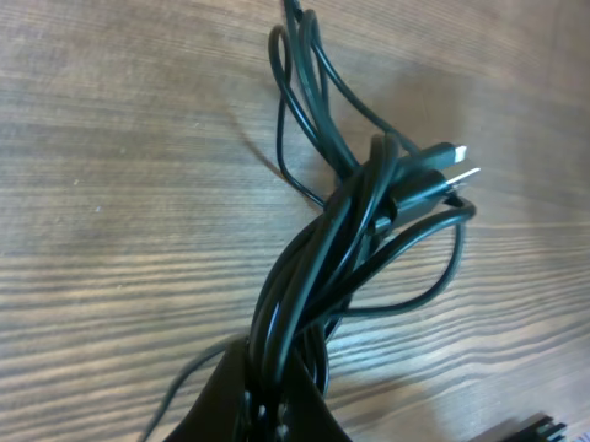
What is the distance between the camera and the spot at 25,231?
Around 16.2 cm.
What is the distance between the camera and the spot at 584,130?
Around 44.0 cm.
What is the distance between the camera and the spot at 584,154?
Around 44.7 cm.
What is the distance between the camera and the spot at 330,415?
Around 6.2 cm.
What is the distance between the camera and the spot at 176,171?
Around 19.7 cm.
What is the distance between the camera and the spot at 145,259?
Around 19.3 cm.
